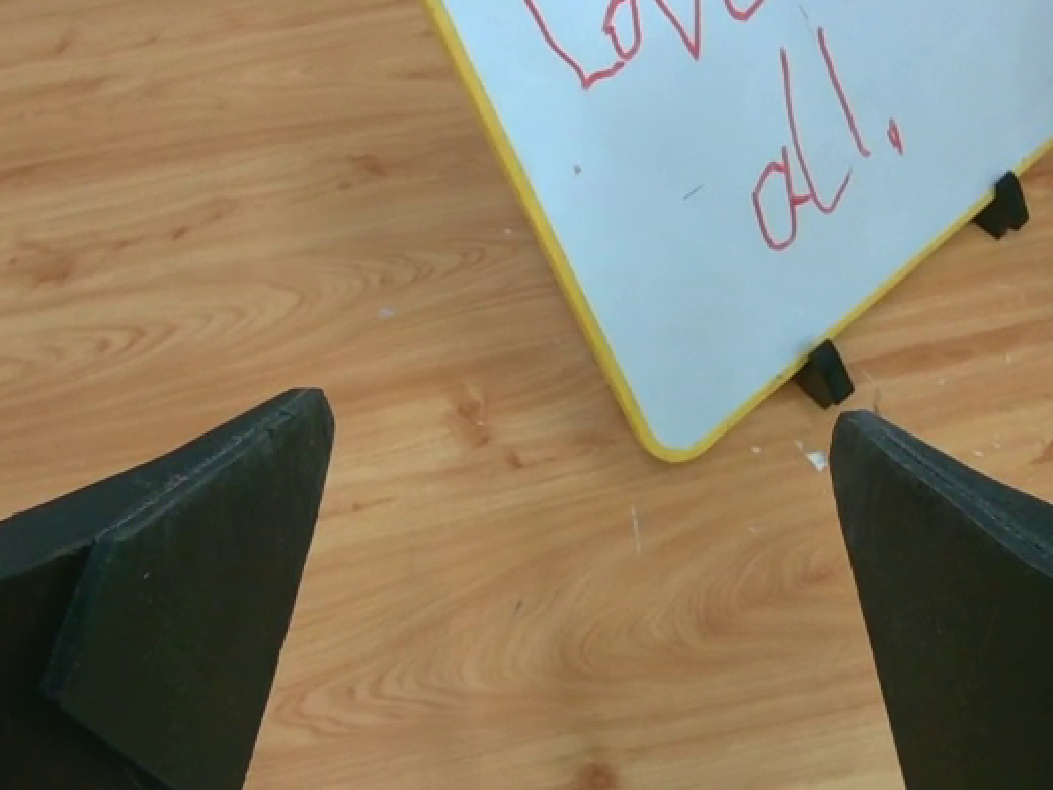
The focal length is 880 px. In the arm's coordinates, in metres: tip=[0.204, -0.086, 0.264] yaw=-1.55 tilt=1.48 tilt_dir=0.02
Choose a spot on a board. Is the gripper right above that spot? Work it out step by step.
Board: at (754, 9)
Going straight down, the gripper lands at: (591, 710)
Offset right in the picture ≈ 0.067 m
Offset up in the picture ≈ 0.241 m
Picture right, in the arm's axes = (cos(yaw), sin(yaw)) = (cos(-1.55), sin(-1.55)) = (0.021, -1.000)
Picture up, in the arm's axes = (-sin(yaw), cos(yaw)) = (1.000, 0.021)
Move = offset right × picture right + offset up × picture up = 0.067 × (0.021, -1.000) + 0.241 × (1.000, 0.021) = (0.242, -0.062) m
Target = tip + move = (0.204, -0.086) + (0.242, -0.062) = (0.446, -0.148) m
Length of the move = √(0.242² + (-0.062)²) = 0.250 m
Lined up (within 0.02 m)? 0.250 ≥ 0.02, so no
